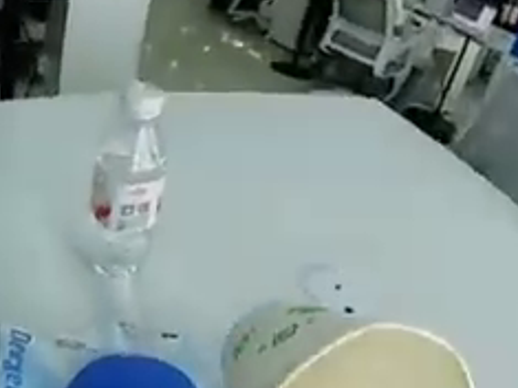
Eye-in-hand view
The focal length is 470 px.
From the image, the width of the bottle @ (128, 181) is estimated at 6 cm.
